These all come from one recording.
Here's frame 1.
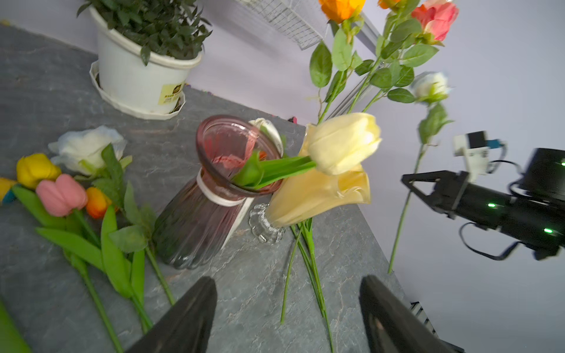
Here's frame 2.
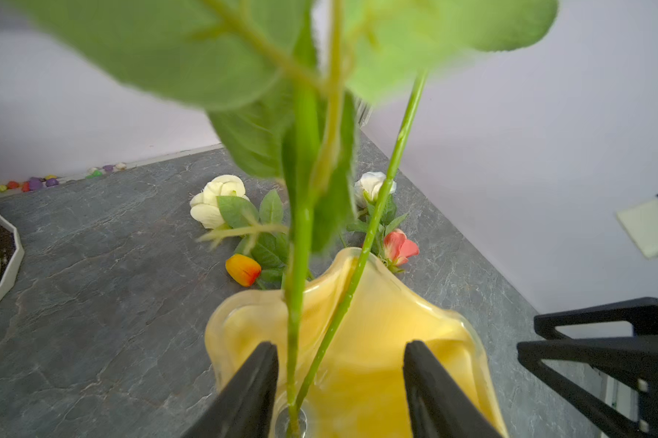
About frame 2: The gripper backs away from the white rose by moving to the right.
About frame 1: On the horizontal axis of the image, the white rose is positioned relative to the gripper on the left.
